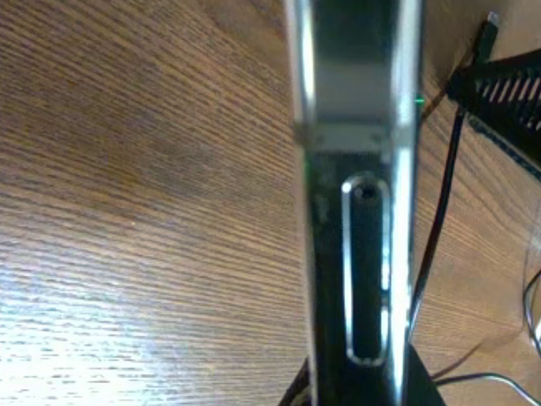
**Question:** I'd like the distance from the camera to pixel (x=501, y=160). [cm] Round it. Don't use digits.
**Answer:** thirty-five centimetres

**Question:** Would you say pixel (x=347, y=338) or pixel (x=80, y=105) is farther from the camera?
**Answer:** pixel (x=80, y=105)

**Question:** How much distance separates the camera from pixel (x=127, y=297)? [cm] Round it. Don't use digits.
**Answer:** eighteen centimetres

